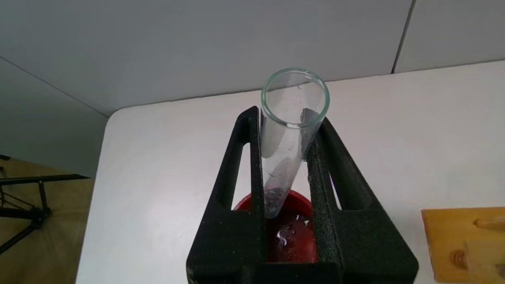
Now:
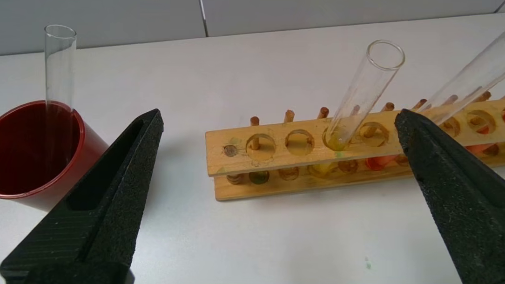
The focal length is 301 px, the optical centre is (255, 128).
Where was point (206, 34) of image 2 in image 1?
[393, 70]
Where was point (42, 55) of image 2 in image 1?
[219, 97]
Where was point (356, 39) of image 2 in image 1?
out of view
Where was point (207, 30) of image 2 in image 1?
[395, 65]
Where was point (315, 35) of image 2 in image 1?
out of view
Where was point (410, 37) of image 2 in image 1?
out of view
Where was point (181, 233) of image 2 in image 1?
out of view
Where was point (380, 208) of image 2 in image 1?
out of view
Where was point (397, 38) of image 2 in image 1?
out of view
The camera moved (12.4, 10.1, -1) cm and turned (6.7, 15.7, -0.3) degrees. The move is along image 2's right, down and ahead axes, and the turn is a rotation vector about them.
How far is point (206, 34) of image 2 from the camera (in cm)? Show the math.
Same point in image 1: (393, 70)
Lens distortion: small
Corrected for the turn = (393, 70) rotated by (-6.7, -15.7, 0.3) degrees = (301, 110)
Shift in x = 301 - 206 = 95 px
Pixels from centre = 301 - 255 = 46 px
Depth = (focal length · move right - pixels from centre · move ahead) / shift = (301 · 12.4 - 46 · (-1)) / 95 = (3732.4 - (-46)) / 95 = 3778.4 / 95 = 39.8 cm
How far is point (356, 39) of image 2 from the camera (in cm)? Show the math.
Same point in image 1: out of view, so can't triangulate
Depth ≈ 39.8 cm
